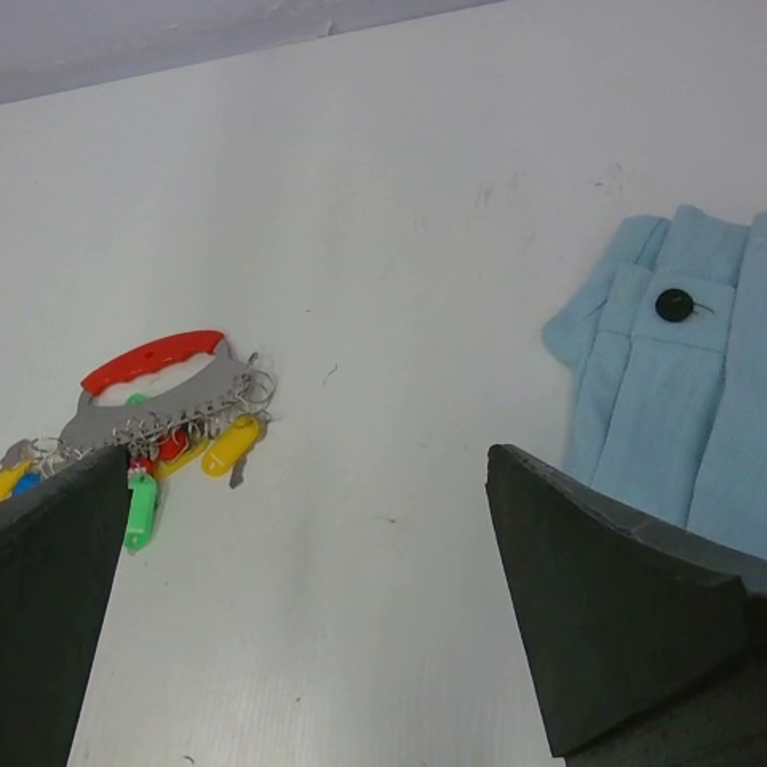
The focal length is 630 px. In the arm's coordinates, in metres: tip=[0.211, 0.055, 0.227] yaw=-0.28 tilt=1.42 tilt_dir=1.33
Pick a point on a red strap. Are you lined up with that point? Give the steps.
Red strap: at (162, 352)
Going straight down, the gripper lands at: (428, 616)
Gap right in the picture ≈ -0.178 m
Gap up in the picture ≈ 0.197 m
Picture right, in the arm's axes = (cos(yaw), sin(yaw)) = (cos(-0.28), sin(-0.28)) = (0.961, -0.276)
Picture up, in the arm's axes = (-sin(yaw), cos(yaw)) = (0.276, 0.961)
Move = gap right × picture right + gap up × picture up = -0.178 × (0.961, -0.276) + 0.197 × (0.276, 0.961) = (-0.117, 0.238) m
Goal = tip + move = (0.211, 0.055) + (-0.117, 0.238) = (0.094, 0.293) m
Distance to move = √((-0.117)² + 0.238²) = 0.265 m
Lined up (within 0.02 m)? 0.265 ≥ 0.02, so no
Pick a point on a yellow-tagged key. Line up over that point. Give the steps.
Yellow-tagged key: at (240, 438)
Going straight down, the gripper lands at: (428, 616)
Gap right in the picture ≈ -0.112 m
Gap up in the picture ≈ 0.118 m
Picture right, in the arm's axes = (cos(yaw), sin(yaw)) = (cos(-0.28), sin(-0.28)) = (0.961, -0.276)
Picture up, in the arm's axes = (-sin(yaw), cos(yaw)) = (0.276, 0.961)
Move = gap right × picture right + gap up × picture up = -0.112 × (0.961, -0.276) + 0.118 × (0.276, 0.961) = (-0.075, 0.144) m
Goal = tip + move = (0.211, 0.055) + (-0.075, 0.144) = (0.136, 0.199) m
Distance to move = √((-0.075)² + 0.144²) = 0.162 m
Lined up before moving (within 0.02 m)? 0.162 ≥ 0.02, so no
